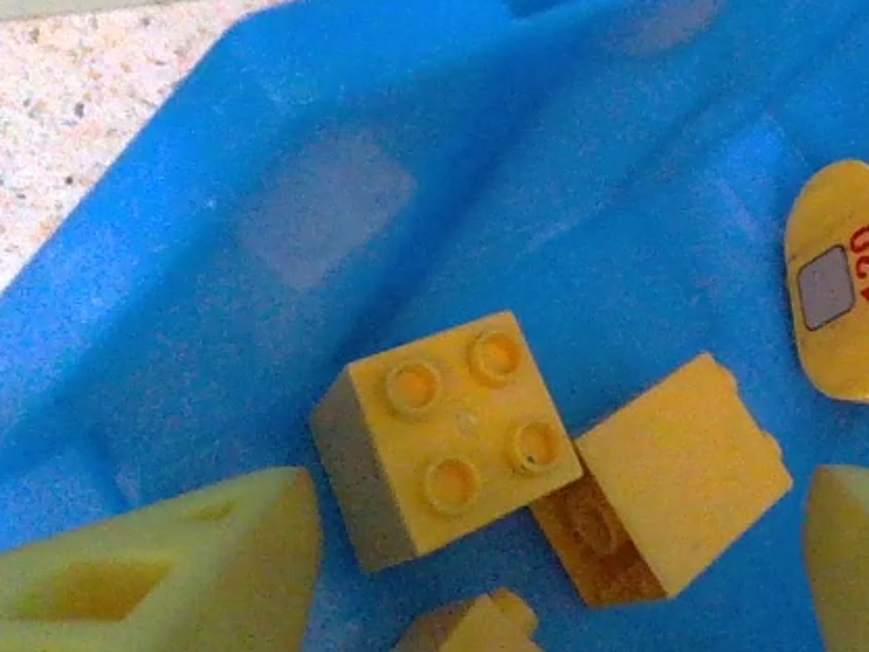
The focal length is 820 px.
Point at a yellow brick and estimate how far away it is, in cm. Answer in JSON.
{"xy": [442, 436], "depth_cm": 13.2}
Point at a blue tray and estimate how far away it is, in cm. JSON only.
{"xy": [567, 130], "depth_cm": 12.7}
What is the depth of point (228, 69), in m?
0.07
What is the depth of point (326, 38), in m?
0.07
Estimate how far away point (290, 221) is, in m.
0.09
